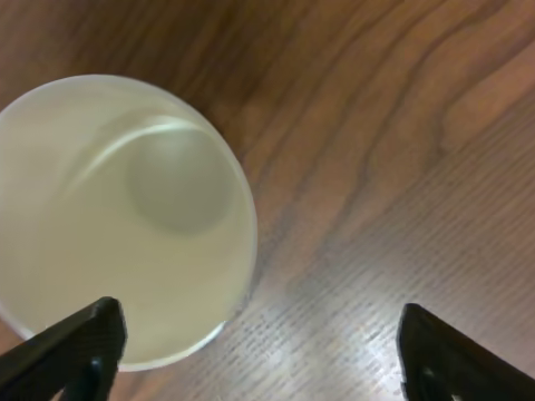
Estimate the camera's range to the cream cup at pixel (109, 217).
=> approximately 6.7 in
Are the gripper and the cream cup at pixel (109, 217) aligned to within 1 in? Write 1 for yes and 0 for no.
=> 0
